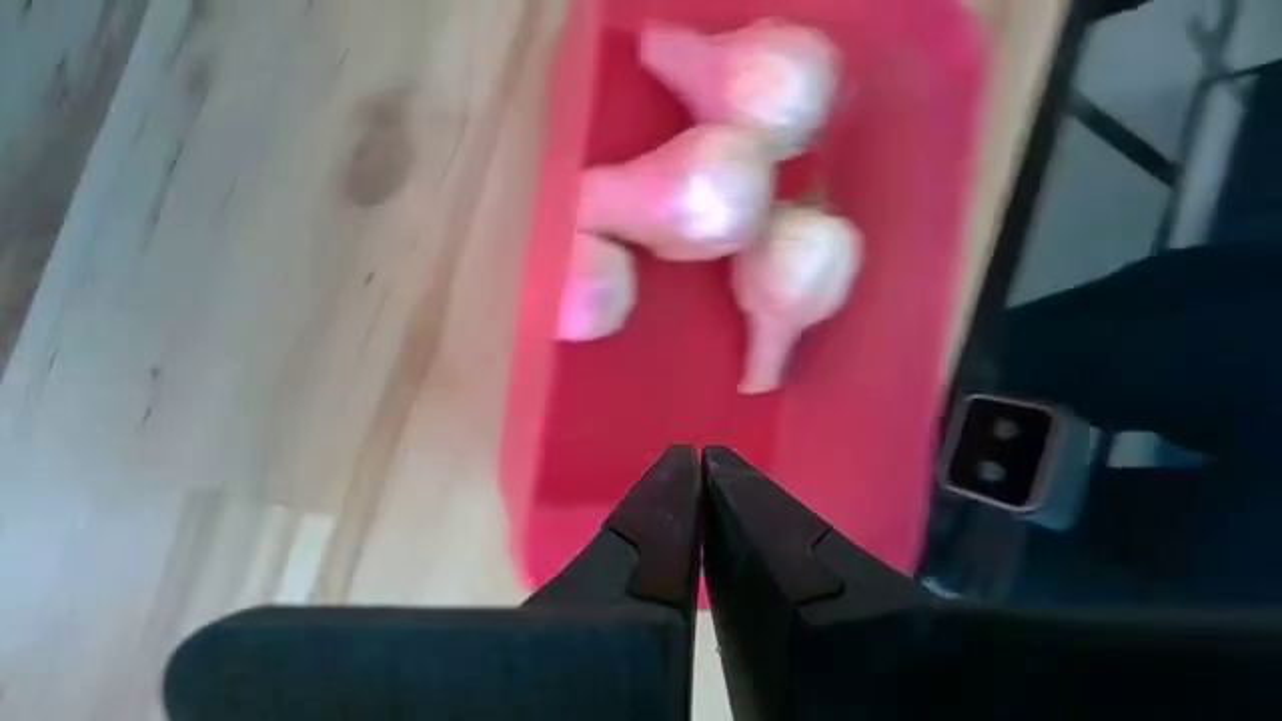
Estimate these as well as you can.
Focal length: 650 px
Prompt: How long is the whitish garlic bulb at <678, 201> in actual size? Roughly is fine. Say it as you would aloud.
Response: Six centimetres.

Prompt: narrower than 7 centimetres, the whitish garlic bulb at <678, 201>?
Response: Yes.

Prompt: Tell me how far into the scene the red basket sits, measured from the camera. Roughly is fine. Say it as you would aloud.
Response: Twenty-three centimetres.

